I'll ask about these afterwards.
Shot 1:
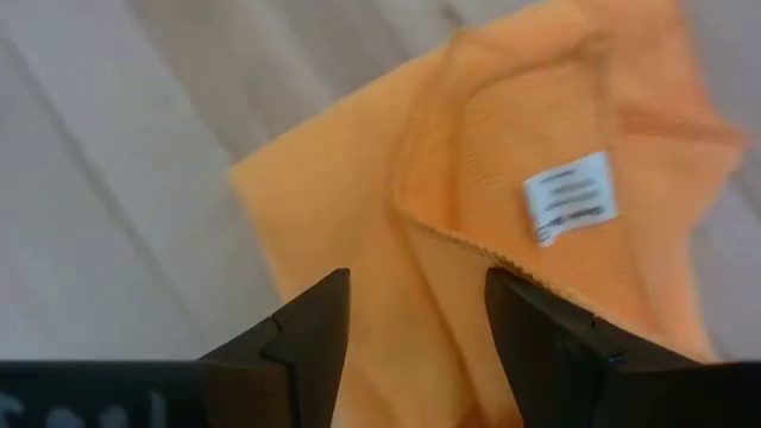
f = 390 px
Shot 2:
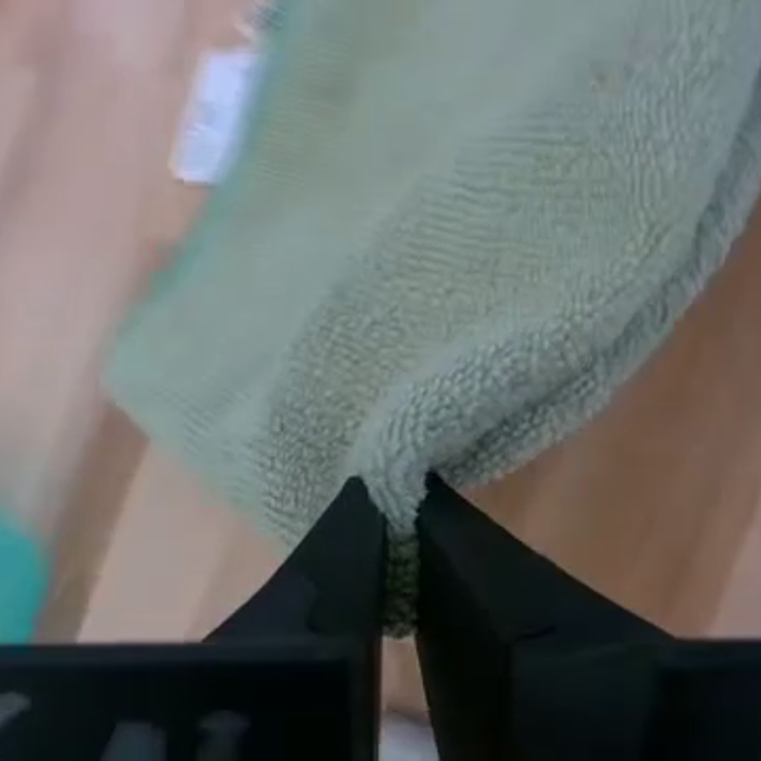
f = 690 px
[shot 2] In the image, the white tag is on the left.
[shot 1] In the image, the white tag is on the right.
